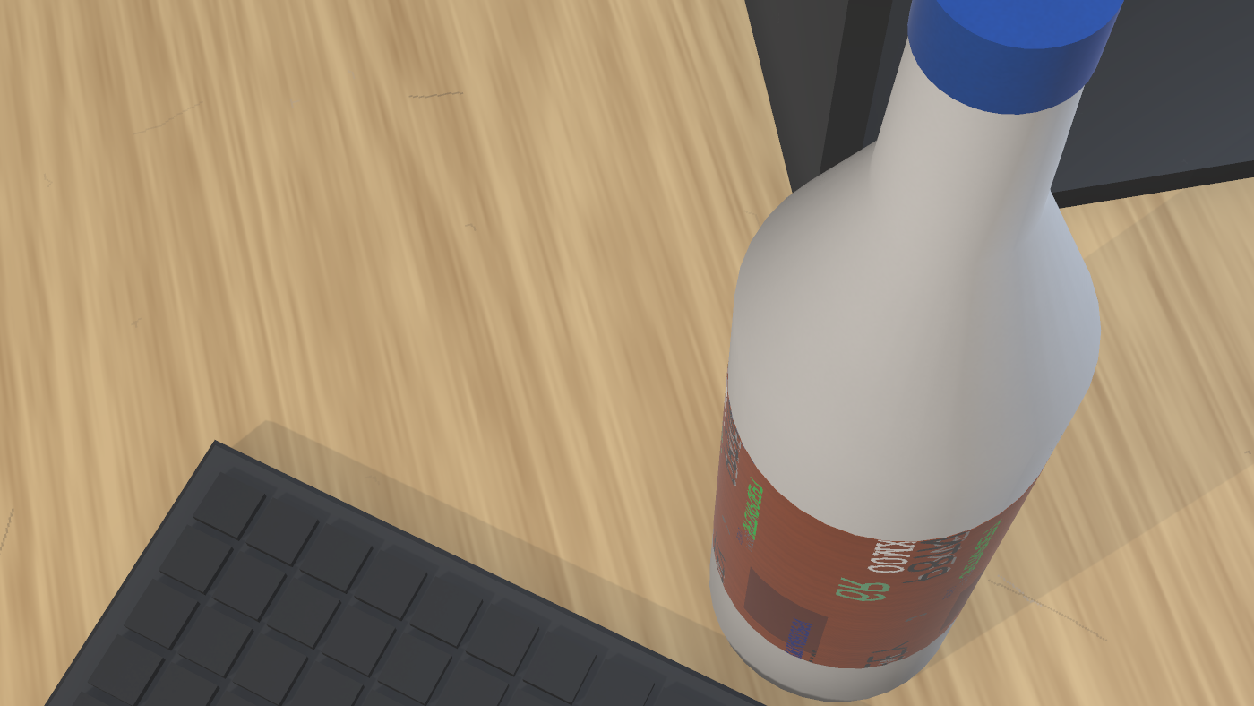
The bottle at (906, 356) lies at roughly 313mm from the camera.
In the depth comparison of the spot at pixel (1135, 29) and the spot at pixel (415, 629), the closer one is the spot at pixel (415, 629).
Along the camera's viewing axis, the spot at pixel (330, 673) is 492mm out.
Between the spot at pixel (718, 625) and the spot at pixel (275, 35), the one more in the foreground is the spot at pixel (718, 625).
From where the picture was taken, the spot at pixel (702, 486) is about 533mm away.
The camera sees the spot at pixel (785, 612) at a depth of 439mm.
